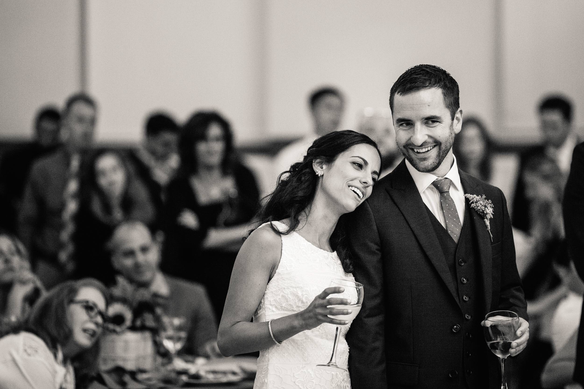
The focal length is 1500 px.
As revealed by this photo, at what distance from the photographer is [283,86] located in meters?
15.1

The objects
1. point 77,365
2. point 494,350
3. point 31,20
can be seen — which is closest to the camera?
point 494,350

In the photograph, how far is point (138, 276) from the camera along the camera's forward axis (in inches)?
351

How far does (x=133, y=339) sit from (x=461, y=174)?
2.33m

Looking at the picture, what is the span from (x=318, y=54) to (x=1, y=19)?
314cm

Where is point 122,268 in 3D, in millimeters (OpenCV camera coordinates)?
(-1016, 444, 9024)

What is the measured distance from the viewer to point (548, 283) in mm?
10182

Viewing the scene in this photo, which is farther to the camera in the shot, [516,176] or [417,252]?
[516,176]

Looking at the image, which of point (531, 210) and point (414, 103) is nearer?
point (414, 103)

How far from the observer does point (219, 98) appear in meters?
15.3

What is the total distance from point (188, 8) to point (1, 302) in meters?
7.25

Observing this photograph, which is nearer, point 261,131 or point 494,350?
point 494,350

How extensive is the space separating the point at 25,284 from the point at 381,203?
3.21 metres

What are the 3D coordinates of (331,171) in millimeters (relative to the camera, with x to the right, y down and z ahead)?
(151, -88, 5778)

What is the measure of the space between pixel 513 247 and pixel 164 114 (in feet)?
20.7

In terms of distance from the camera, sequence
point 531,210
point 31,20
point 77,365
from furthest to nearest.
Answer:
1. point 31,20
2. point 531,210
3. point 77,365

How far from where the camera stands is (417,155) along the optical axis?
539 cm

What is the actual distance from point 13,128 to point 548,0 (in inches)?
212

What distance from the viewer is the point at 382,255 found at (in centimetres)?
547

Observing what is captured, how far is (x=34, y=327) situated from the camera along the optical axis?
684cm

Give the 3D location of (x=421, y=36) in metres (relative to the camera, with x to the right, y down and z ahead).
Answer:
(1.30, -1.59, 15.15)

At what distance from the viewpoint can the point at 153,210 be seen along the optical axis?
10553mm

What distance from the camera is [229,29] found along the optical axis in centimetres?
1549
